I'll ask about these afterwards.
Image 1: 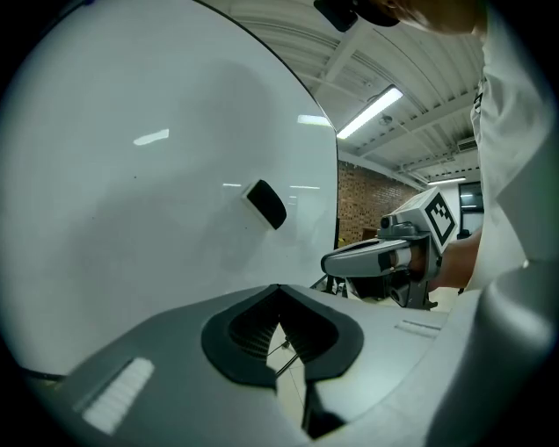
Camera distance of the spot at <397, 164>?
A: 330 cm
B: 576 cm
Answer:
A
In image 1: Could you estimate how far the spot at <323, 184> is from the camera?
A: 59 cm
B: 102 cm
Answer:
A
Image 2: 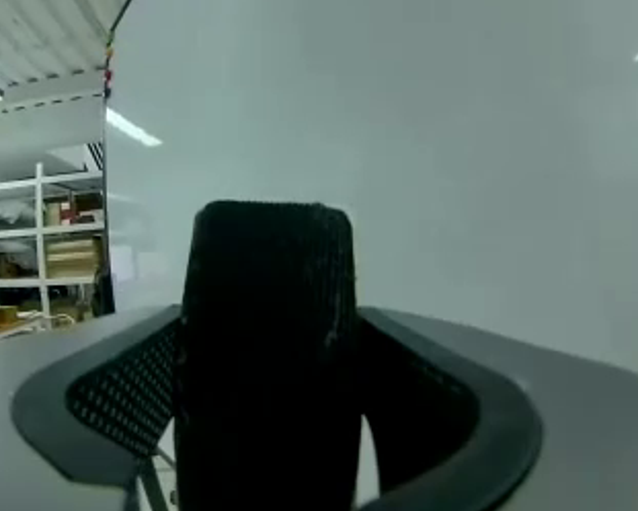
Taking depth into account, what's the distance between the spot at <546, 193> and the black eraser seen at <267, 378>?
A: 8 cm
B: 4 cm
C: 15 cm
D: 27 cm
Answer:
C
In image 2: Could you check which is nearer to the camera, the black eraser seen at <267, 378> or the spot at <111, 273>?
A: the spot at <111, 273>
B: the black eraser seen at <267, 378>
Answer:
B
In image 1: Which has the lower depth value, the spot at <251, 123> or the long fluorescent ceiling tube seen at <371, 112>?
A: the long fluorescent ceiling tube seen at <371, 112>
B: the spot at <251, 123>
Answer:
B
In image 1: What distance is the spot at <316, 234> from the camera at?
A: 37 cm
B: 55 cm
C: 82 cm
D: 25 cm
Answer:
B
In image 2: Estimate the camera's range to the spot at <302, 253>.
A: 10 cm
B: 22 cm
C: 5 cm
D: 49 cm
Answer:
A
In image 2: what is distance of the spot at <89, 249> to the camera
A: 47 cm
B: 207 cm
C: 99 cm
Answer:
B
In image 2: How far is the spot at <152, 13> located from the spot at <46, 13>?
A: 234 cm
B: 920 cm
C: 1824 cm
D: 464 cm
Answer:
A
